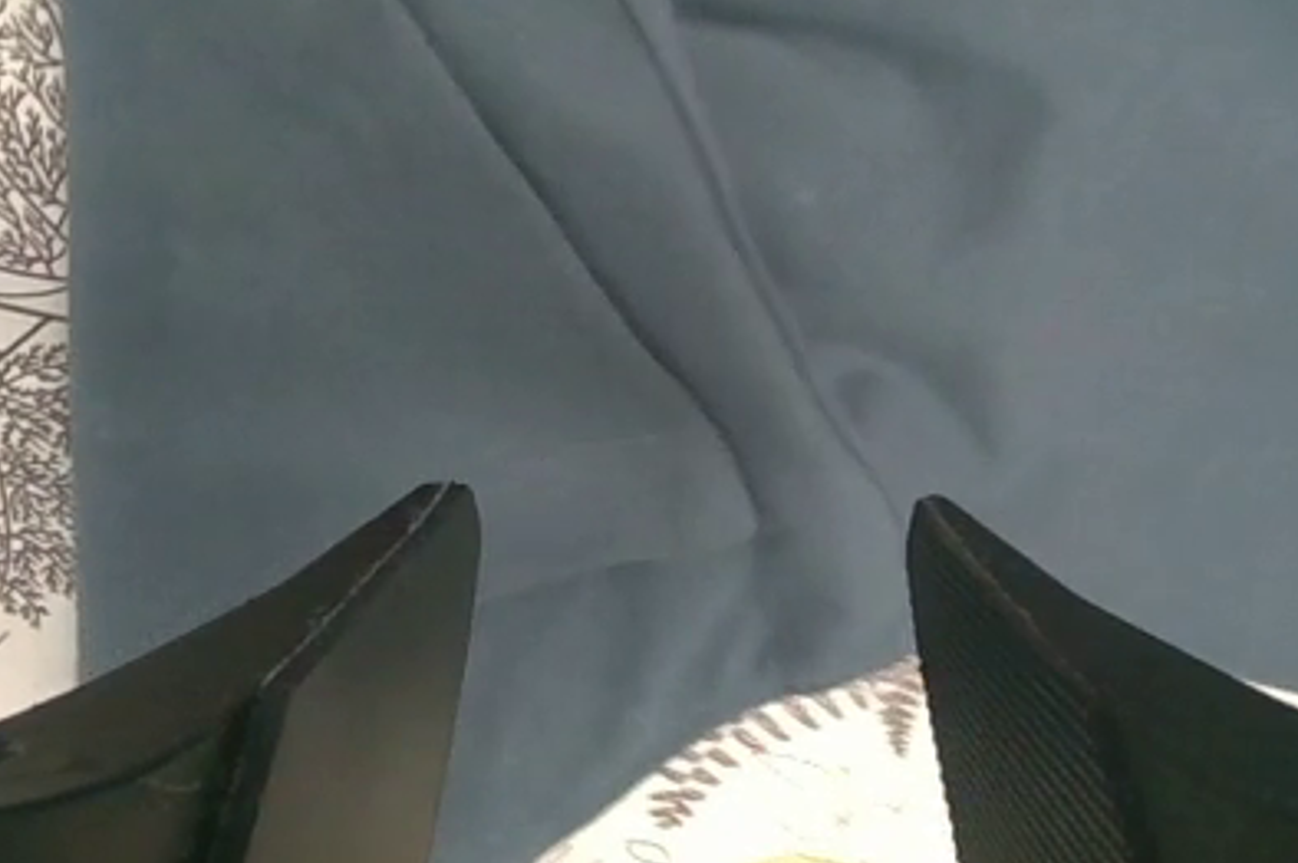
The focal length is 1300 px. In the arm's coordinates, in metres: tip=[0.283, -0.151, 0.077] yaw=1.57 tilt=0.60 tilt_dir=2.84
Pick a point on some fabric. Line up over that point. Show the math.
Fabric: pixel (736, 60)
Going straight down, the gripper lands at: (613, 372)
Error right in the picture ≈ 0.018 m
Error up in the picture ≈ 0.047 m
Picture right, in the arm's axes = (cos(yaw), sin(yaw)) = (cos(1.57), sin(1.57)) = (0.001, 1.000)
Picture up, in the arm's axes = (-sin(yaw), cos(yaw)) = (-1.000, 0.001)
Move = error right × picture right + error up × picture up = 0.018 × (0.001, 1.000) + 0.047 × (-1.000, 0.001) = (-0.047, 0.018) m
New position = tip + move = (0.283, -0.151) + (-0.047, 0.018) = (0.236, -0.133) m
Distance to move = √((-0.047)² + 0.018²) = 0.050 m
Already lined up (within 0.02 m)? 0.050 ≥ 0.02, so no
